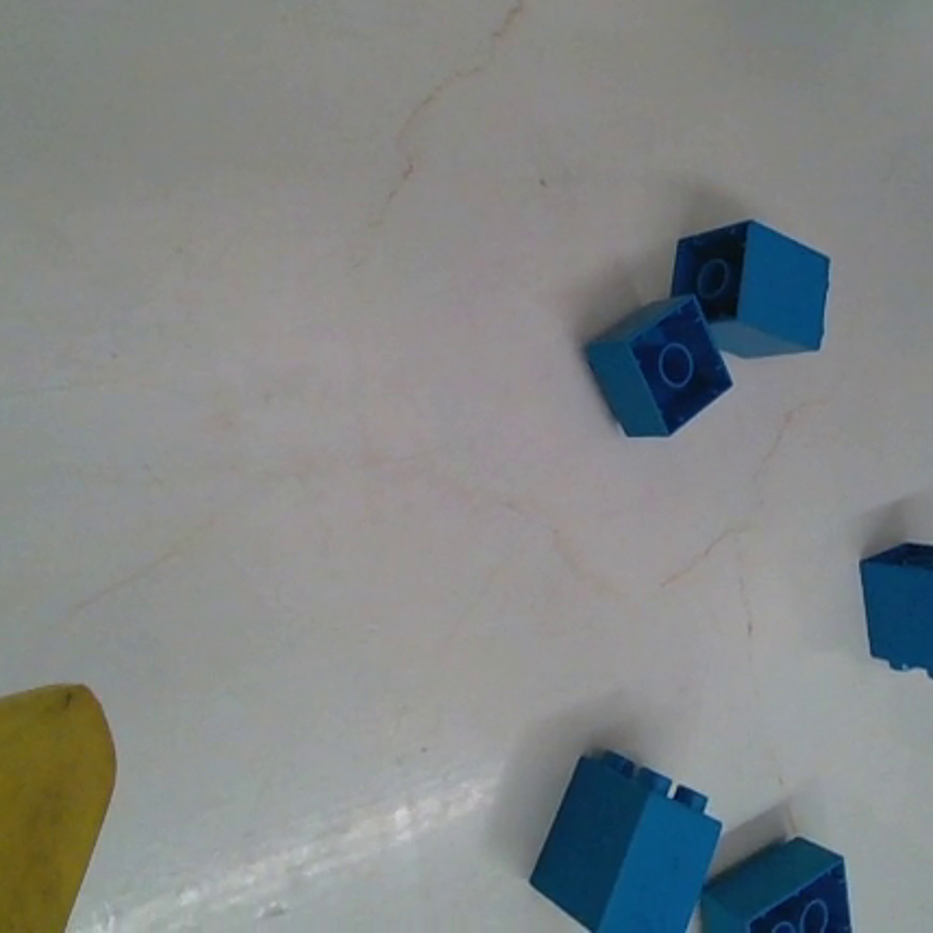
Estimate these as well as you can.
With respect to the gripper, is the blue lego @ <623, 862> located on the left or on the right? Hmm, right.
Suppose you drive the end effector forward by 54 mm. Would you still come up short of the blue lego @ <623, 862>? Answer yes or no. yes
